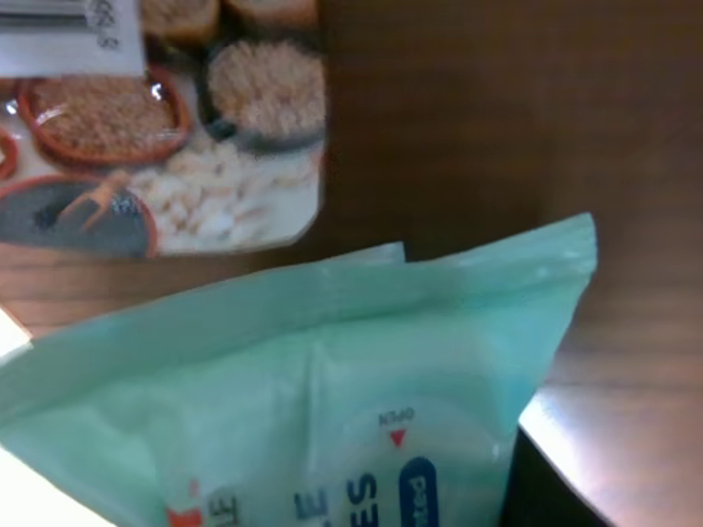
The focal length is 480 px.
What is the depth separation between pixel <410, 31> and pixel <81, 322>, the farther of the two? Roughly is fine.
2 cm
Straight-line distance, pixel <81, 322> to pixel <349, 281>? Roughly is fine.
6 cm
Please tell me the depth of pixel <10, 166> as seen from the camera. Roughly is fine.
7 cm
Give me the direct distance from pixel <623, 328> to pixel <410, 31>. Roughly is fine.
7 cm
Find out if pixel <640, 393> is farther than 4 cm from the camera
Answer yes or no.
yes
